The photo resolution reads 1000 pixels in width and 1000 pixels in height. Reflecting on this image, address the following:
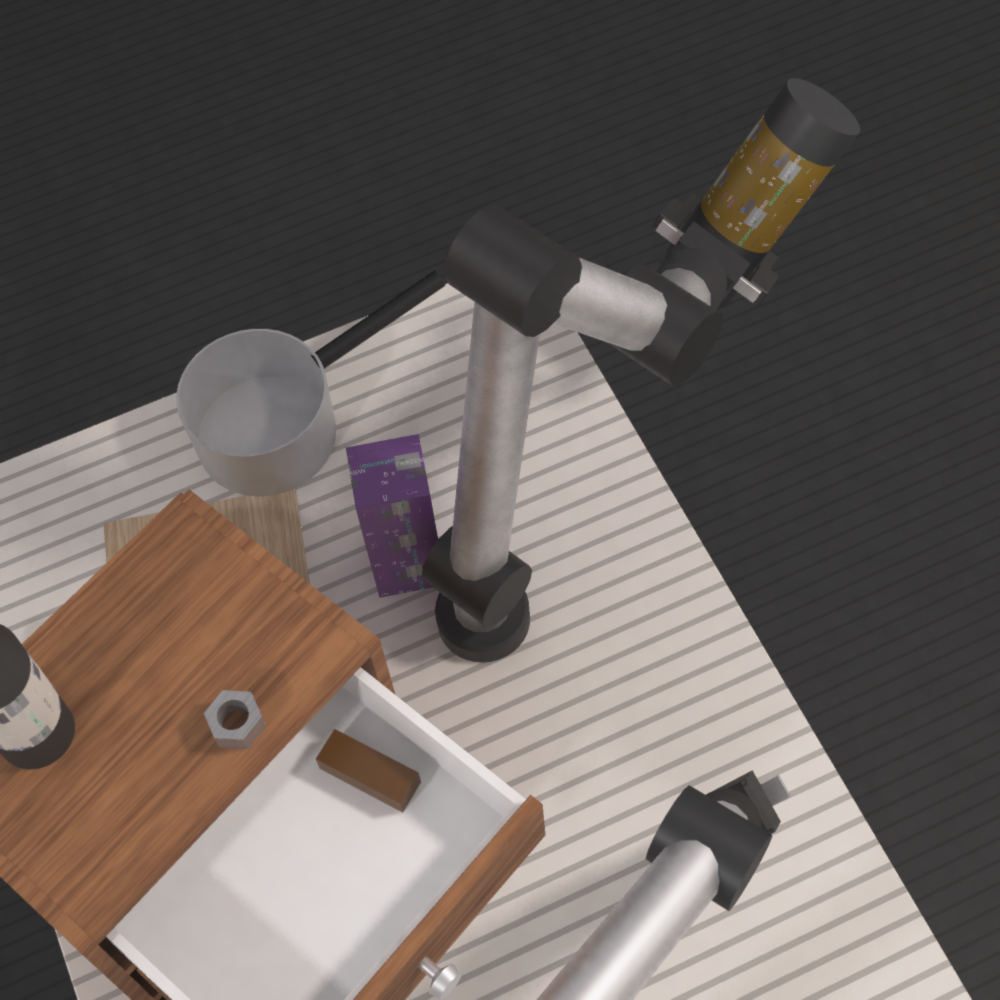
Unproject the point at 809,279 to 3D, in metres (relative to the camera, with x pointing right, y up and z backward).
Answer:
(0.566, 0.403, -3.080)

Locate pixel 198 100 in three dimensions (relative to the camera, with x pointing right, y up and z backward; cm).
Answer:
(-60.4, 80.0, -337.1)

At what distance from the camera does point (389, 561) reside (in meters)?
1.794

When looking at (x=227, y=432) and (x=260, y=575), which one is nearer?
(x=260, y=575)

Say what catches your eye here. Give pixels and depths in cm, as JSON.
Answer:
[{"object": "box", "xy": [393, 511], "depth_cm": 170.2}, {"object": "block", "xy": [368, 770], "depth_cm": 133.4}]

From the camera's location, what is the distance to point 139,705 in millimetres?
1299

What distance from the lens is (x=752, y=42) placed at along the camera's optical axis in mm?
3367

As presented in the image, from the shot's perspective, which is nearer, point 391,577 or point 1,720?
point 1,720

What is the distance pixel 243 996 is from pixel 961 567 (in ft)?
5.921

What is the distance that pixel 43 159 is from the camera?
3317 mm

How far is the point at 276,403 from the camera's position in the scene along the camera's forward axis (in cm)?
198.9

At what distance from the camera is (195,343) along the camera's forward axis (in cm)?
308.4

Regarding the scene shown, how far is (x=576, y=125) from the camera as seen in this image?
328.7 cm

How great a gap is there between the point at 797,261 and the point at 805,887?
5.444ft

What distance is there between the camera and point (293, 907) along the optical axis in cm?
130.7

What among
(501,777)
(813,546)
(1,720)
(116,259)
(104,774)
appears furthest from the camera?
(116,259)

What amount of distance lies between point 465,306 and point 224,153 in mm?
1418

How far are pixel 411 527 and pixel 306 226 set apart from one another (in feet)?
5.207
